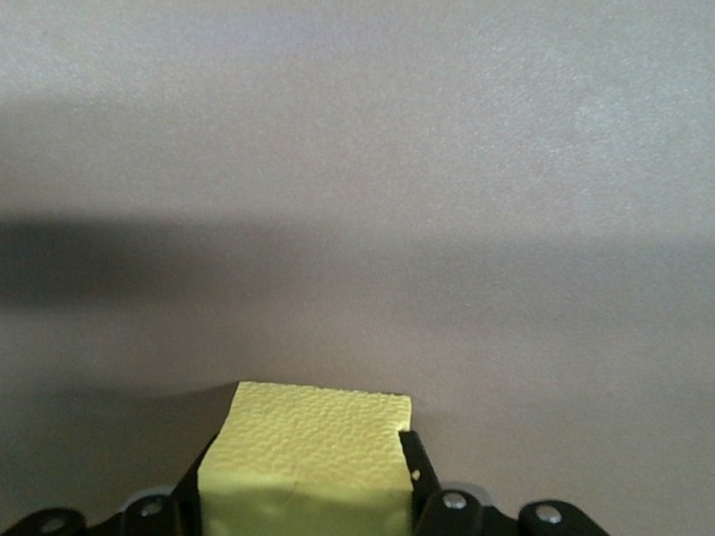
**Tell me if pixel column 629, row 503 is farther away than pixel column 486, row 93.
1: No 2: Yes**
2

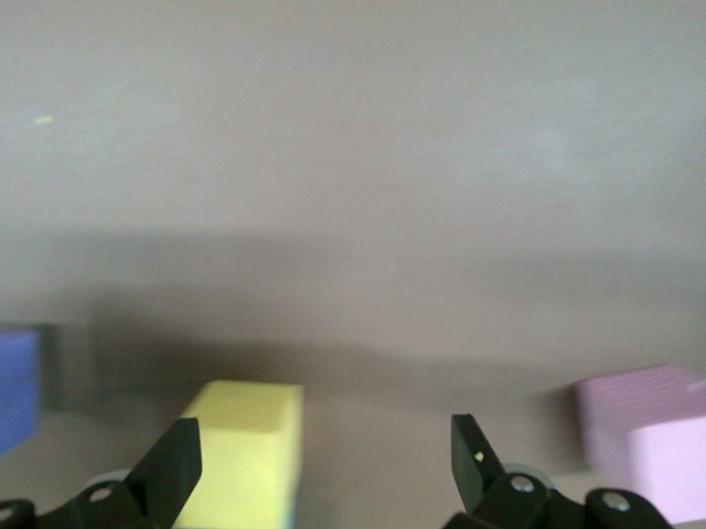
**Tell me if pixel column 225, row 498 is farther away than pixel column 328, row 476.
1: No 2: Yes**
1

